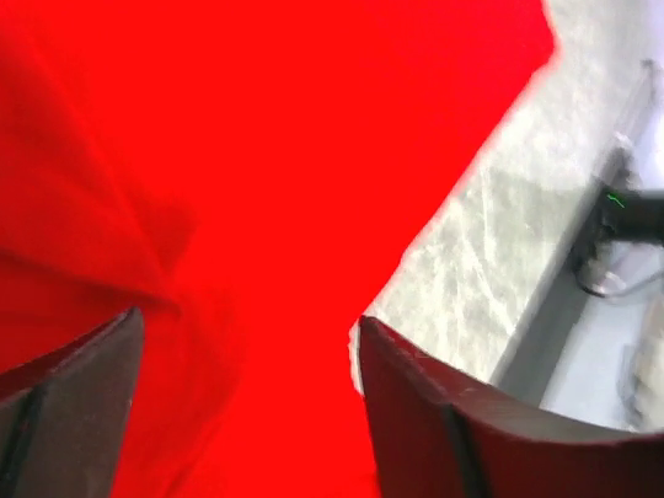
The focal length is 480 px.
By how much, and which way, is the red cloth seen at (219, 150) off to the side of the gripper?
left: 16 millimeters
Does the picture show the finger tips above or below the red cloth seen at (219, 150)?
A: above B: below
B: below
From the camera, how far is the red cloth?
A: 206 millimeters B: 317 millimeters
A: 206 millimeters
